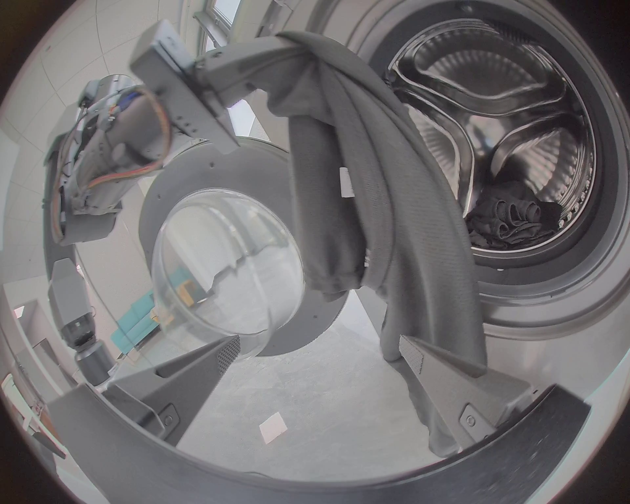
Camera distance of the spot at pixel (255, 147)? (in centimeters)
~21.2 cm
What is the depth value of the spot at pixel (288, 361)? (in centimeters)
~61.9 cm
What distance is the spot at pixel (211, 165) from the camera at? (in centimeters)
~21.8 cm
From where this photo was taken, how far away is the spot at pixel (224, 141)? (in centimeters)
~10.7 cm
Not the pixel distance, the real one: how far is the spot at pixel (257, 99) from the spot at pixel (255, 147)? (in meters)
~0.128 m
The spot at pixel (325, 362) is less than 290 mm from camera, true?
no
